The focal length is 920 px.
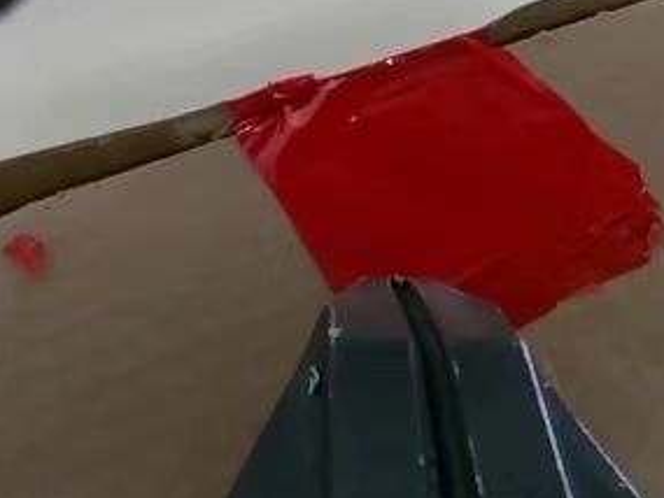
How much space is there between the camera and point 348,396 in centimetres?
7.1

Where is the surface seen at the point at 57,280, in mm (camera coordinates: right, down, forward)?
(-32, 4, 106)

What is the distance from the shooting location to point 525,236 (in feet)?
0.382

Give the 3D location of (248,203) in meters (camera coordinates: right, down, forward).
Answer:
(-0.011, -0.006, 0.116)

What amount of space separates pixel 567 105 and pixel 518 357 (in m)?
0.066

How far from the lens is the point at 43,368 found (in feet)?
0.326

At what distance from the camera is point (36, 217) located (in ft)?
0.367

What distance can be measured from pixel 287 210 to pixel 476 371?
49mm

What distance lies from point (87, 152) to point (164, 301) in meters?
0.026

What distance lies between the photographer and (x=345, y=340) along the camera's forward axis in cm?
7.9

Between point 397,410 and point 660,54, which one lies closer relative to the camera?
point 397,410

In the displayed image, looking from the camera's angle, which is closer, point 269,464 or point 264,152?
point 269,464

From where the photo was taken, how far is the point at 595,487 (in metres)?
0.065

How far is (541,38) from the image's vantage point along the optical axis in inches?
5.56

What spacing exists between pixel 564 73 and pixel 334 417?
0.085m

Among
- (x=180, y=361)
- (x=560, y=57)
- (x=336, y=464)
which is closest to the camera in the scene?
(x=336, y=464)

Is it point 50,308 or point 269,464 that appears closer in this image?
point 269,464

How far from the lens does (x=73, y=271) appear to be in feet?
0.352

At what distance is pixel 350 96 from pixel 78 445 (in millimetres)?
61

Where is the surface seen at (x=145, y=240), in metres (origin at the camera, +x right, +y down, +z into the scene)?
(-0.023, -0.001, 0.111)

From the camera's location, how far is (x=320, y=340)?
8.3 cm

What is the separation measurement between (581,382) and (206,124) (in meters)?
0.059

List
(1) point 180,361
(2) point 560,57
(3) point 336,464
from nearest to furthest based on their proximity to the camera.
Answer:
(3) point 336,464, (1) point 180,361, (2) point 560,57
